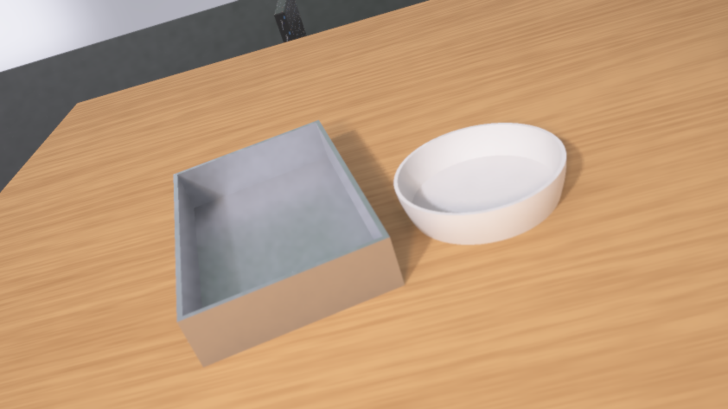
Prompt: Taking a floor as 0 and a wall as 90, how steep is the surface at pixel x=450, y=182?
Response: 0 deg.

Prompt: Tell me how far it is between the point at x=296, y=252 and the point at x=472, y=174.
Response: 79 millimeters.

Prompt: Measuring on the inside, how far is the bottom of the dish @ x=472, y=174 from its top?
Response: 13 millimeters.

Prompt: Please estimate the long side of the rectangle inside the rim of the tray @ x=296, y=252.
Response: 109 millimeters.

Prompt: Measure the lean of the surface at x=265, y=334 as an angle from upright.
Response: 0 deg.

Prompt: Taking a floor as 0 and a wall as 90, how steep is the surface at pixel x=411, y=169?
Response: 80 deg.

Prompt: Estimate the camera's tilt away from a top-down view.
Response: 59 deg.

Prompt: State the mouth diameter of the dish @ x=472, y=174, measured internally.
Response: 62 millimeters.

